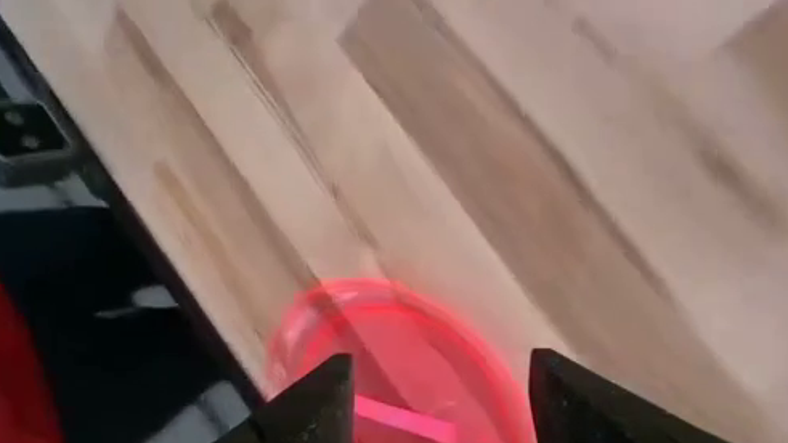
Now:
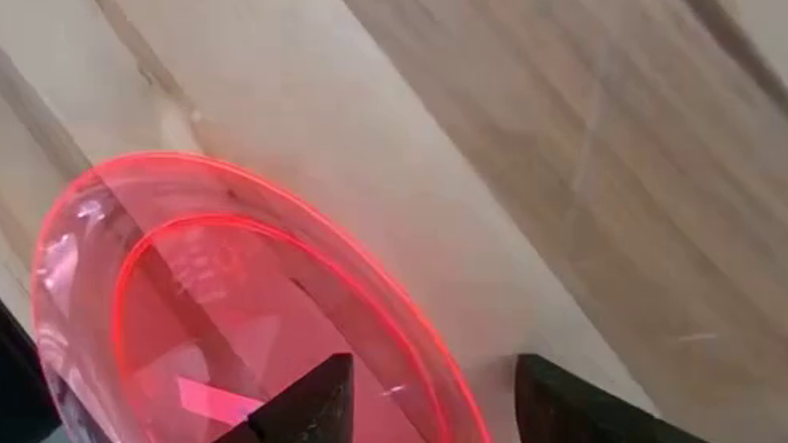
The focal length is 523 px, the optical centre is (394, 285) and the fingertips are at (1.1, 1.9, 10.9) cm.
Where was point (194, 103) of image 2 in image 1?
[381, 250]
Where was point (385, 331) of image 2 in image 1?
[478, 366]
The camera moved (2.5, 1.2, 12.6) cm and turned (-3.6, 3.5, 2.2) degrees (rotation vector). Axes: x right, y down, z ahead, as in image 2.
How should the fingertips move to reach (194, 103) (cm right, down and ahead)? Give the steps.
Match in image 1: (381, 250)
Lens distortion: small
Without the rotation = (381, 250) rotated by (3.6, -3.5, -2.2) degrees = (347, 218)
Shift in x = 347 - 194 = 153 px
Pixels from centre = 347 - 394 = -47 px
Depth = (focal length · move right - pixels from centre · move ahead) / shift = (523 · 2.5 - (-47) · 12.6) / 153 = (1307.5 - (-592.2)) / 153 = 1899.7 / 153 = 12.4 cm
Right of the camera = (x - centre x) · depth / focal length = (194 - 394) · 12.4 / 523 = -4.7 cm
Down from the camera = (y - centre y) · depth / focal length = (103 - 285) · 12.4 / 523 = -4.3 cm
Offset = (right, down, depth) - fingertips = (-4.7, -4.3, 12.4) - (1.1, 1.9, 10.9) = (-5.8, -6.2, 1.5) cm
Between the fingers? no
